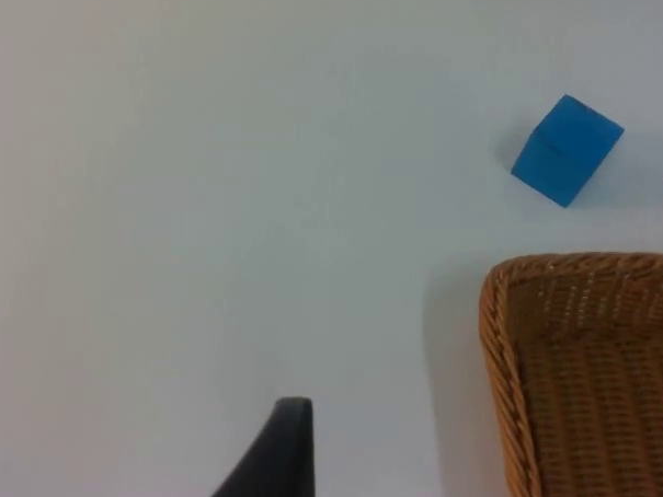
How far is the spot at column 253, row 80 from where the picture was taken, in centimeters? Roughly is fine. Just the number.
54
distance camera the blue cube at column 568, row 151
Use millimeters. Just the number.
463
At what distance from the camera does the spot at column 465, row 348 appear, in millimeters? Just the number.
432
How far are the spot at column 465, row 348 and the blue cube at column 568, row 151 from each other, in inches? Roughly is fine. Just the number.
6
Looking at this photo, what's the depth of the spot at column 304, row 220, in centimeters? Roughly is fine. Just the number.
47
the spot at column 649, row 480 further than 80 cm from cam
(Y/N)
N
